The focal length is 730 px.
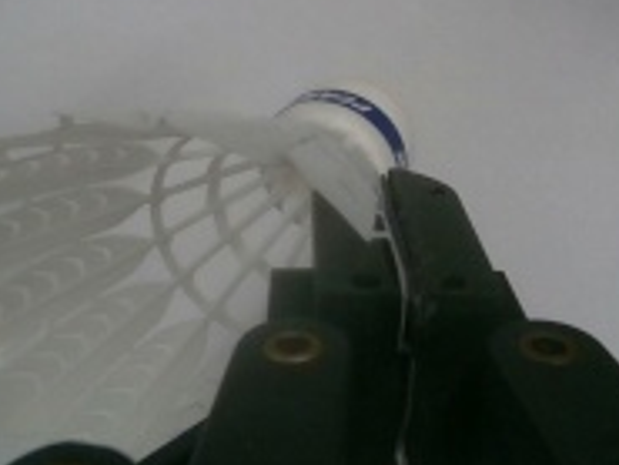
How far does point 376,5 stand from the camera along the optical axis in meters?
0.268

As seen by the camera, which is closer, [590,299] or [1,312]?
[1,312]

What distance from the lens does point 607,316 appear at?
0.250 meters

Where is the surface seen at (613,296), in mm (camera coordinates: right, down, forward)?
(106, 22, 255)

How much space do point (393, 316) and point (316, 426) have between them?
0.026 metres

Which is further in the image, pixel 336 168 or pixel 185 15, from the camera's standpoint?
pixel 185 15

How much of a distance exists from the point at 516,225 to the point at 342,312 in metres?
0.180

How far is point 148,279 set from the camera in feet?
0.615

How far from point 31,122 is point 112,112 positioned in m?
0.023

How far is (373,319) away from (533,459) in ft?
0.088

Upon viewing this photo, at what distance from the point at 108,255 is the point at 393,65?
0.424ft

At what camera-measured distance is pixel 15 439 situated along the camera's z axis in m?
0.170

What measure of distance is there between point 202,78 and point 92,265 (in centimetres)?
7.6

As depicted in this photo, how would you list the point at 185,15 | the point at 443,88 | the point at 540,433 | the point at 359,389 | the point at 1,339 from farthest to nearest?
1. the point at 443,88
2. the point at 185,15
3. the point at 1,339
4. the point at 359,389
5. the point at 540,433

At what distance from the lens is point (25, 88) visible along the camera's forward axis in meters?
0.204

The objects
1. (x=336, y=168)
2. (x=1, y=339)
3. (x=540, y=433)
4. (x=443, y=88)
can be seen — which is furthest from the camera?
(x=443, y=88)

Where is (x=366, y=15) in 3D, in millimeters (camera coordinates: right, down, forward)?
(21, -81, 264)

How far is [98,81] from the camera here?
0.700 ft

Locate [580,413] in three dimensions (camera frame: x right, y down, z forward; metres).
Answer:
(0.023, 0.015, 0.063)

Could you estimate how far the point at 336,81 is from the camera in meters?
0.246

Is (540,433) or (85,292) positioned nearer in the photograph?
(540,433)

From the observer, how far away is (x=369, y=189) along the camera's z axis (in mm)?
127

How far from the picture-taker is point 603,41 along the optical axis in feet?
1.014
